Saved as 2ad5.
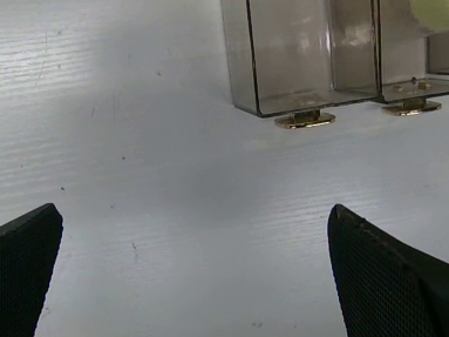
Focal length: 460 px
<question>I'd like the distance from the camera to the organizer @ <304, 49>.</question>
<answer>335 mm</answer>
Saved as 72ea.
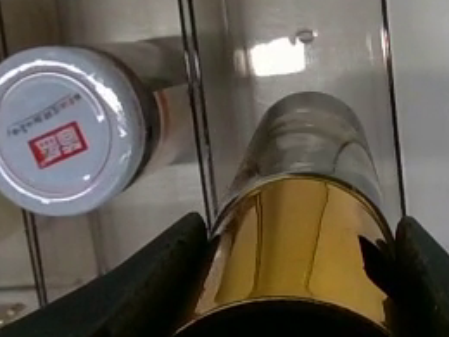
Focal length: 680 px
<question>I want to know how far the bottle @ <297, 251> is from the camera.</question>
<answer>107 mm</answer>
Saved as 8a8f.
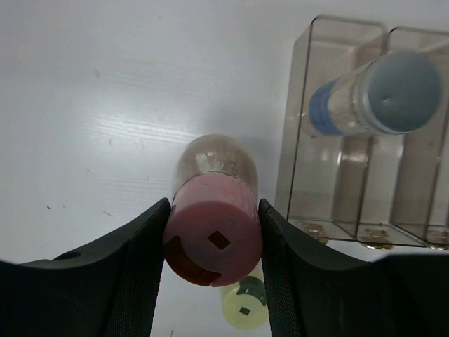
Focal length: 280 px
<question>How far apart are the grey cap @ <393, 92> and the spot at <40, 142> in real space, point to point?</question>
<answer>368 mm</answer>
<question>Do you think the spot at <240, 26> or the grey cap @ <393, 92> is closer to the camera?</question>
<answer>The grey cap @ <393, 92></answer>
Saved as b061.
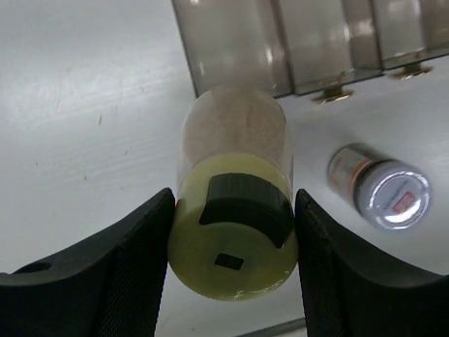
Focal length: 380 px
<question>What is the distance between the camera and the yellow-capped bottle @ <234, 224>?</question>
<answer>126 mm</answer>
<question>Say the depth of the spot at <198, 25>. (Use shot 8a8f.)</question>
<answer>322 mm</answer>
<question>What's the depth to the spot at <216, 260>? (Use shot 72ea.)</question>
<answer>117 mm</answer>
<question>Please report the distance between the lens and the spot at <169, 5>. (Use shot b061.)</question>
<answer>344 mm</answer>
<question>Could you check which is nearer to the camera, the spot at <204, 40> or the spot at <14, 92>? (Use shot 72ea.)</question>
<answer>The spot at <14, 92></answer>
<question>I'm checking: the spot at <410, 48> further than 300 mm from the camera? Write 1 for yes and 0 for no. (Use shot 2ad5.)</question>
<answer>1</answer>
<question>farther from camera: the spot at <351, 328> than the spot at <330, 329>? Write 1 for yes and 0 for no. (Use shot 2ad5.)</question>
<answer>0</answer>
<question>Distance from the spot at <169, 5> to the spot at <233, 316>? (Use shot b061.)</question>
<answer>333 mm</answer>
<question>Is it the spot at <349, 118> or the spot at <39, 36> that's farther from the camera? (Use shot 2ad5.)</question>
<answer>The spot at <349, 118></answer>
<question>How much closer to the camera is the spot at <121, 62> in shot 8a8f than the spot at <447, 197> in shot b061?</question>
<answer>97 mm</answer>
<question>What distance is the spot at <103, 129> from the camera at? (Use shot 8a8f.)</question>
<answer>331 mm</answer>
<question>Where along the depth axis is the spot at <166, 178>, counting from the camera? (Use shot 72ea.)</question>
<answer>349 mm</answer>
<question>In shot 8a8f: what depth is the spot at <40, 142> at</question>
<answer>330 mm</answer>
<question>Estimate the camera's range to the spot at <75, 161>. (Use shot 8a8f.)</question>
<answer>335 mm</answer>
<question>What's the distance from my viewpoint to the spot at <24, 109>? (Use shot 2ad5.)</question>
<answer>297 mm</answer>
